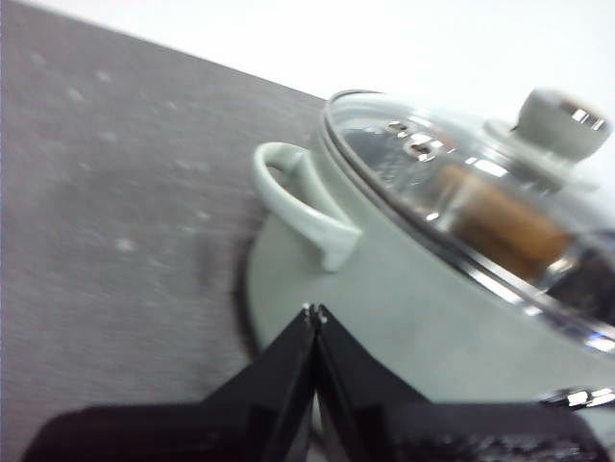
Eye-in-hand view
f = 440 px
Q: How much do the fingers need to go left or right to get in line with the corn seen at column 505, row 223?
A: Right by 12.5 centimeters.
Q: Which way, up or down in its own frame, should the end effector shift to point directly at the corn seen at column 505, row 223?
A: Down.
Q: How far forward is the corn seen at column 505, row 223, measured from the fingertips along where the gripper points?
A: About 15.5 centimeters.
